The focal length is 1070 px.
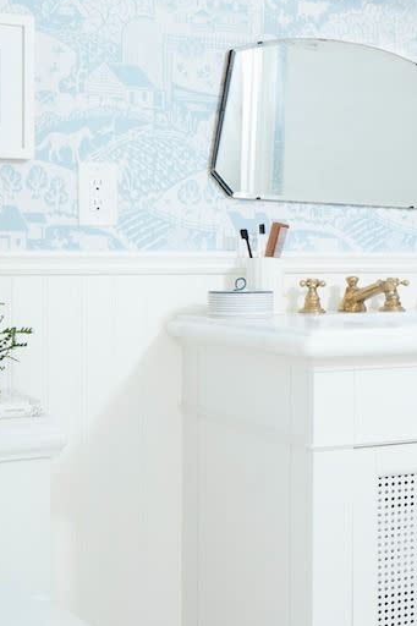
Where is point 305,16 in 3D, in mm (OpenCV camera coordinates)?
(218, -656, 2446)

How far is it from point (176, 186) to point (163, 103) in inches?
6.8

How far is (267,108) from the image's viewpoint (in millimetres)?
2394

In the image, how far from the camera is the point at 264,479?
194 cm

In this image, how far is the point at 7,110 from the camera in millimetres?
2154

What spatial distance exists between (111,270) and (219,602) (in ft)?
2.35

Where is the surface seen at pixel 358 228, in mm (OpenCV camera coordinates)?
(351, -196, 2504)

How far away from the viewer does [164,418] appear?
2.32 metres

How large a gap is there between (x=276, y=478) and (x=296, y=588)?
20cm

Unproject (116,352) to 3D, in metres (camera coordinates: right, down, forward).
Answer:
(-0.19, 0.09, 2.27)

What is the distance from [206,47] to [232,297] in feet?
1.86

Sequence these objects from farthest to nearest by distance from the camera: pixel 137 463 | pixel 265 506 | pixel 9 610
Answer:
pixel 137 463
pixel 265 506
pixel 9 610

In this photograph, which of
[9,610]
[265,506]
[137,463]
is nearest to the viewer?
[9,610]

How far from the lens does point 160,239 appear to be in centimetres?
230

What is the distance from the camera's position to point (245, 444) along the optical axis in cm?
201

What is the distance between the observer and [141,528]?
2301 millimetres

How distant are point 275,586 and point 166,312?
0.68m

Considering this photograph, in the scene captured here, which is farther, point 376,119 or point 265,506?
point 376,119

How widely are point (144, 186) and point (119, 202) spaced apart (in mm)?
68

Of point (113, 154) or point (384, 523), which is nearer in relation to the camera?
point (384, 523)

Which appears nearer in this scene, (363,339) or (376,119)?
(363,339)

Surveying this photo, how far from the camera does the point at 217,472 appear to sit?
214 centimetres

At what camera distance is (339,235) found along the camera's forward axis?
248 centimetres
